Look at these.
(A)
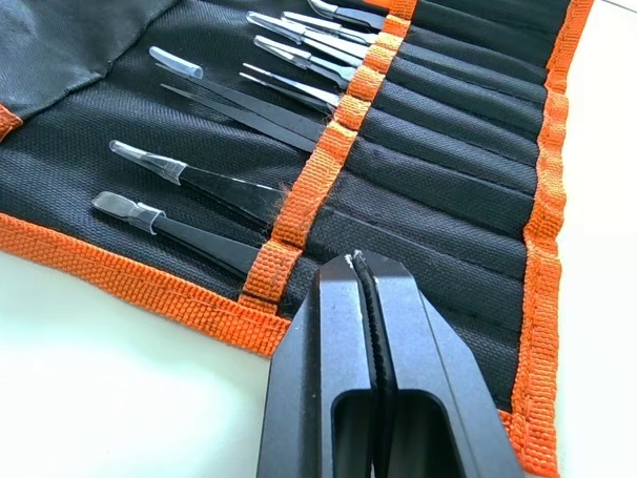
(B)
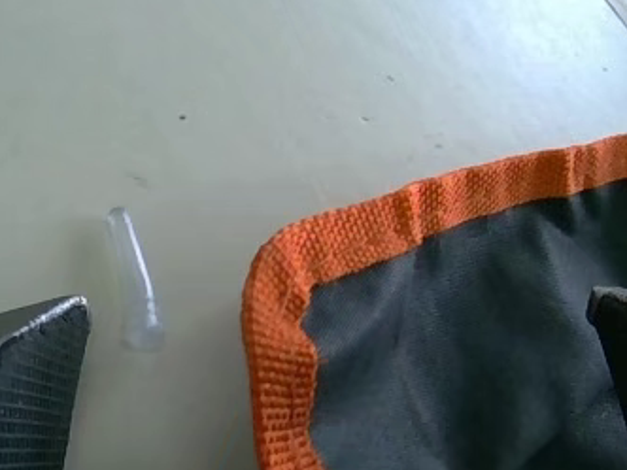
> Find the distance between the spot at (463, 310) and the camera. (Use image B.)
127 millimetres from the camera.
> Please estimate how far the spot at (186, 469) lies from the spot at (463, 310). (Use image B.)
Roughly 56 millimetres.
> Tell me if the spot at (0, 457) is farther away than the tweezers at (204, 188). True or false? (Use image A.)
False.
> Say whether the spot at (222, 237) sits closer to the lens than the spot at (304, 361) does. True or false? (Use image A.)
False.
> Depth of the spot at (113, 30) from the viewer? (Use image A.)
I'd say 132 millimetres.
